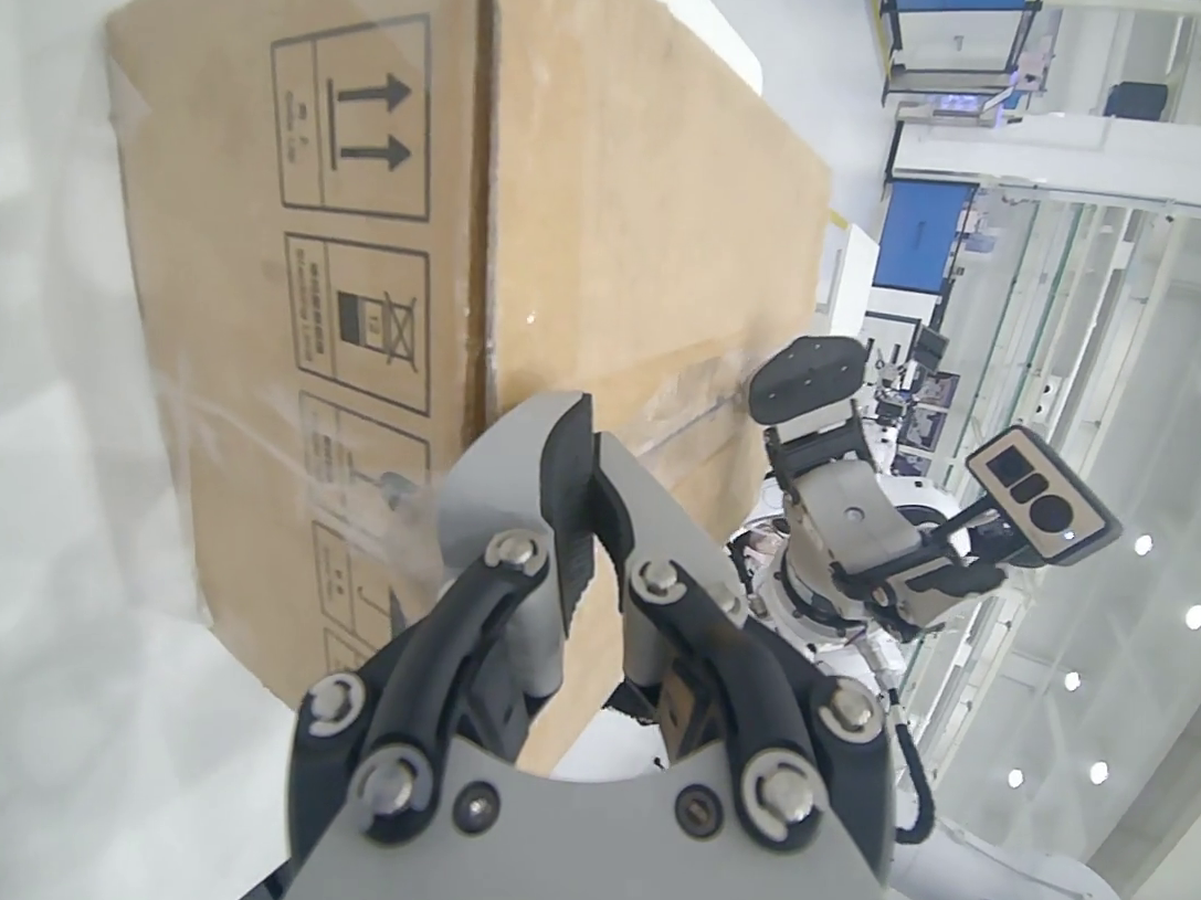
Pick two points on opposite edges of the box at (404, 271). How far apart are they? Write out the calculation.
Real size ≈ 25.2 cm
Edge pixels: (154, 369), (783, 125)
Apparent size = √((783 - 154)² + (369 - 125)²) = 675 px
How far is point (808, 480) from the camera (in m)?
0.264
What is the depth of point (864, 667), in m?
0.300
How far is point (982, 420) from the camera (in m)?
5.652
